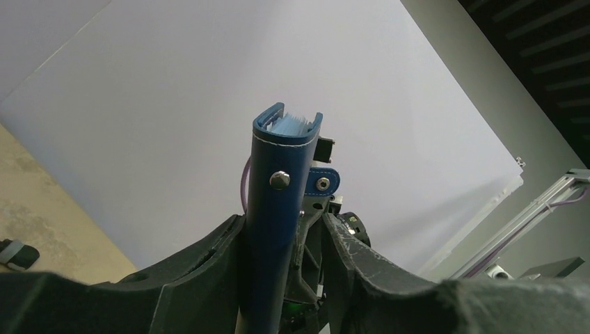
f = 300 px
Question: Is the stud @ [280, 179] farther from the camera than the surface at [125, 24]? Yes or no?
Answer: no

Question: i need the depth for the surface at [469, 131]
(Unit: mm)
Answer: Looks like 802 mm.

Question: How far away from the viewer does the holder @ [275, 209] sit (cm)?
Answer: It's about 10.7 cm away.

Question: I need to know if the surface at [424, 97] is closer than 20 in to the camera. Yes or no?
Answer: no

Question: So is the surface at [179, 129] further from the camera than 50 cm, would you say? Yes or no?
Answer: yes

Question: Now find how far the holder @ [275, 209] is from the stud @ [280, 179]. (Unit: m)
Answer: Best guess: 0.012 m.

